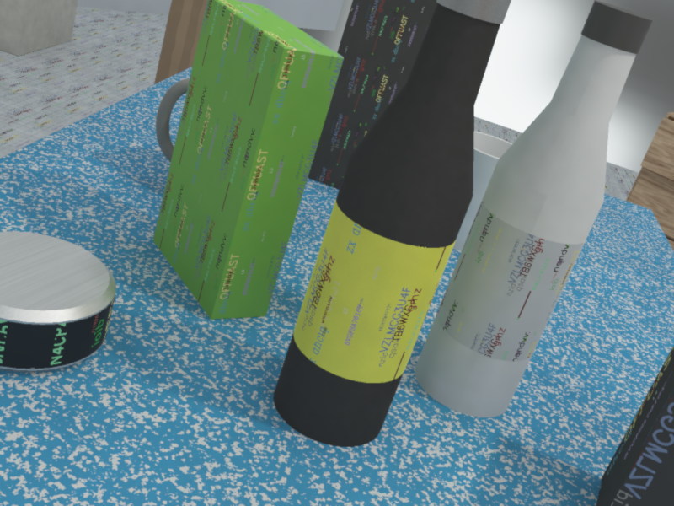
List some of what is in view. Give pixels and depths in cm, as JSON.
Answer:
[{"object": "box", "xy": [243, 155], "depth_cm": 45.6}, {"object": "bottle", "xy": [389, 236], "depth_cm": 36.9}]

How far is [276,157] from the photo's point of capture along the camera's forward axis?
45.3 centimetres

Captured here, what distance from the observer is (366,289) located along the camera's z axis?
1.248ft

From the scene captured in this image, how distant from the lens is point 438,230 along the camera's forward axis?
37.2 centimetres

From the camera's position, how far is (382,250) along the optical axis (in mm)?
372

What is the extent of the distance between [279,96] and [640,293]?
1.466 feet

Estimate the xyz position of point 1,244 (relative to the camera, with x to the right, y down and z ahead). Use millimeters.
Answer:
(-171, -4, 425)

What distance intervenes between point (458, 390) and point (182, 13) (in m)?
1.431

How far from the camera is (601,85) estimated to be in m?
0.414

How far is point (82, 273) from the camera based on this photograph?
423 millimetres

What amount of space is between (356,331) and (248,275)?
0.382 feet

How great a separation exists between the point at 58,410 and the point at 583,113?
0.291 metres

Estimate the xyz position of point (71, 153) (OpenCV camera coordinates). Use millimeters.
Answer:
(-206, -77, 645)

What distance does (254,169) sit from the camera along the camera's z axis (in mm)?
450

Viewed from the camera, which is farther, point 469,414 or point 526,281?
point 469,414

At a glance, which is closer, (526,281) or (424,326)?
(526,281)

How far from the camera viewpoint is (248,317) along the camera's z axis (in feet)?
1.650

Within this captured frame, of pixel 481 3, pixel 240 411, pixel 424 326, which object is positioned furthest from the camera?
pixel 424 326
